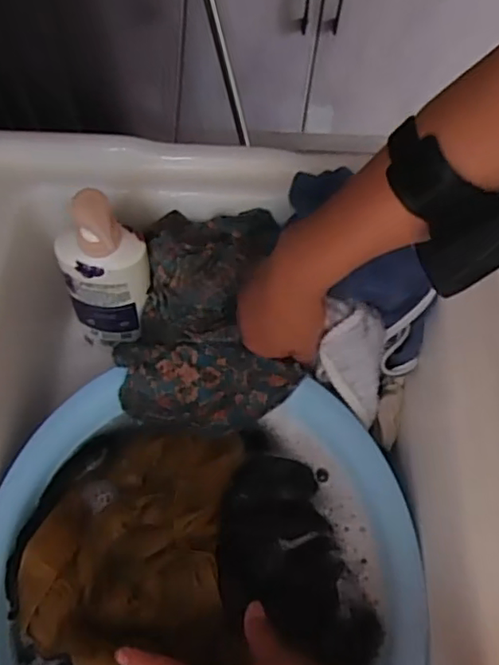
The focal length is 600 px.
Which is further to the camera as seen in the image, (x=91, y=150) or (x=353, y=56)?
(x=353, y=56)

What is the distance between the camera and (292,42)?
1.306 meters

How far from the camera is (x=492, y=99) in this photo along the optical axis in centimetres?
33.8

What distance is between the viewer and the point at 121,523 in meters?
0.515

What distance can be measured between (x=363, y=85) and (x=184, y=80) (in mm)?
453

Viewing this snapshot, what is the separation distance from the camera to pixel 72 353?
67.4 cm

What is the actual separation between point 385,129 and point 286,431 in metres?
1.278

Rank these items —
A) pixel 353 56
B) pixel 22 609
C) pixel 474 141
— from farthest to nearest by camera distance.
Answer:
pixel 353 56, pixel 22 609, pixel 474 141

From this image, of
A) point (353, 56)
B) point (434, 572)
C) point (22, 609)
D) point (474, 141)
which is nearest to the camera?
point (474, 141)

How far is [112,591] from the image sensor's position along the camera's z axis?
483 millimetres

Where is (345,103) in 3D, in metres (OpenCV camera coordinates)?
(0.238, -0.576, 1.530)

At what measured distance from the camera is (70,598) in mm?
476

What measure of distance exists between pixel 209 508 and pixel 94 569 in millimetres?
110

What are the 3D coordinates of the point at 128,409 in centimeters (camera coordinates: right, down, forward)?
(-11.2, 7.1, 55.2)

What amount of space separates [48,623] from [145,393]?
201mm

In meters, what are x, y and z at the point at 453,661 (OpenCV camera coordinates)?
(0.154, 0.250, 0.476)

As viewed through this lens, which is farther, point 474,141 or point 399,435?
point 399,435

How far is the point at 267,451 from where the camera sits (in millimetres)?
549

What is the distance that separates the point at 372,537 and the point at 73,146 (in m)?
0.441

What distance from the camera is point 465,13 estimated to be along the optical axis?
134.8 centimetres

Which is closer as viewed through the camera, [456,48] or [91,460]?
[91,460]

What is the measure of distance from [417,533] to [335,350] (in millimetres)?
171

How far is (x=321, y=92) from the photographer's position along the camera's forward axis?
1473 mm
